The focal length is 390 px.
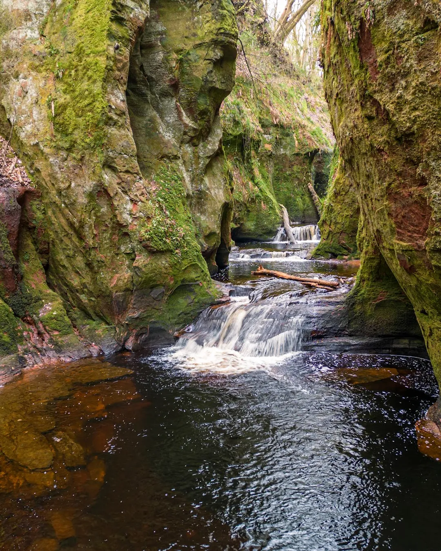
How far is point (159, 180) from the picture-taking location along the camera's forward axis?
8.32 meters

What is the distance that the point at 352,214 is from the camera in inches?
527

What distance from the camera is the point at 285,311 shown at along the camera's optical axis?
25.0 ft

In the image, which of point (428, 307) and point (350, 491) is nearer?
point (350, 491)

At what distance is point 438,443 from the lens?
405cm

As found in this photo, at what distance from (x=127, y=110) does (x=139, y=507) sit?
22.3 feet

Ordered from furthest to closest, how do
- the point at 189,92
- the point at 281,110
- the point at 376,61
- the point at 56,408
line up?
the point at 281,110 > the point at 189,92 > the point at 56,408 > the point at 376,61

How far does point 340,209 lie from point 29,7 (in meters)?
10.4

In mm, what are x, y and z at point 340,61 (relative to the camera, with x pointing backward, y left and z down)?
(-4902, -1512, -2697)

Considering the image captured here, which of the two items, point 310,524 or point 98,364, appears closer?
point 310,524

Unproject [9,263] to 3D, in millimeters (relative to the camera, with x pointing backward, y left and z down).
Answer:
(-6480, 3511, -200)

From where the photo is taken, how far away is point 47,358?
6.53 m

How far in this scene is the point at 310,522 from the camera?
3.15 metres

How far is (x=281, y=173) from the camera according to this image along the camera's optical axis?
2438 cm

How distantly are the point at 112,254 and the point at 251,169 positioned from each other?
15.2 m

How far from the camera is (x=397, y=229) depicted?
165 inches

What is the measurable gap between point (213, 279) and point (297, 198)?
598 inches

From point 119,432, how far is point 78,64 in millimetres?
6412

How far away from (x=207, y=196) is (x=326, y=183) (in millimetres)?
18309

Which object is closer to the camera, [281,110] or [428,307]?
[428,307]

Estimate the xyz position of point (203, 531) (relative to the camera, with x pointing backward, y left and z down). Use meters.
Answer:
(-3.05, 0.13, 2.00)

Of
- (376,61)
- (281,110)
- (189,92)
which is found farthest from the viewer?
(281,110)

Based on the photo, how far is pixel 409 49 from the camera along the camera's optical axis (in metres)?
3.50
